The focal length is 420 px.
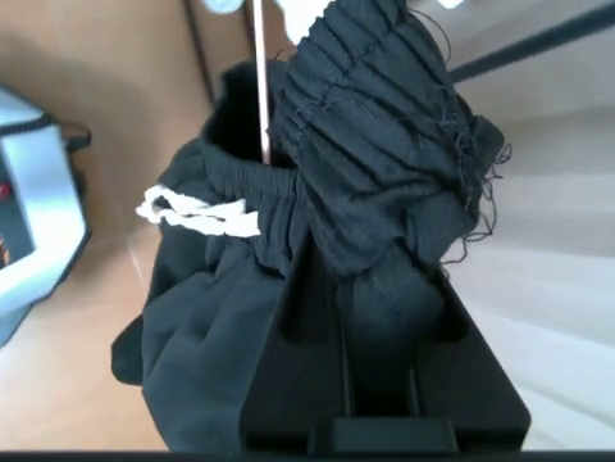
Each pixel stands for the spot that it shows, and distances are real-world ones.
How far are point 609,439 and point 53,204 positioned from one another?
1.237 m

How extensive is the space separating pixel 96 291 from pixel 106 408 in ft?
1.067

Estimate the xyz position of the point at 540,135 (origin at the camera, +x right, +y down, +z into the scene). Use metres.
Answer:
(0.485, -0.199, 0.842)

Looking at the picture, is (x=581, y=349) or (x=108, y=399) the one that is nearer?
(x=581, y=349)

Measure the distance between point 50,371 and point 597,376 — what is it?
1289 millimetres

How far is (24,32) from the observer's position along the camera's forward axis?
101.5 cm

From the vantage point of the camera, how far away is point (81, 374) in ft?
3.674

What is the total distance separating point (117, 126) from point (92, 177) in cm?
14.8

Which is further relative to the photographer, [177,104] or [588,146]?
[177,104]

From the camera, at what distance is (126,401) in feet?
3.828

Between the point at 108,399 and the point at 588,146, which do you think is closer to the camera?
the point at 588,146

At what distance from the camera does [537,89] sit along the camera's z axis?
0.817 m

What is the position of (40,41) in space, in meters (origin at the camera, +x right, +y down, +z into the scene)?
(-0.649, -0.460, 1.027)

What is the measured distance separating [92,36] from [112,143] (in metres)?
0.268

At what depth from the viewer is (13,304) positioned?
836 millimetres

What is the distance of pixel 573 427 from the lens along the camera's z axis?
909 mm

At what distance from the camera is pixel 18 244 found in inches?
33.56

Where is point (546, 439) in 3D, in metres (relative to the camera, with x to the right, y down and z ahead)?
(0.591, 0.515, 0.991)

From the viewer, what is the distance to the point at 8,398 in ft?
3.485

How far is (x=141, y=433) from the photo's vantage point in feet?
3.891

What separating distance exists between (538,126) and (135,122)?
0.980 m
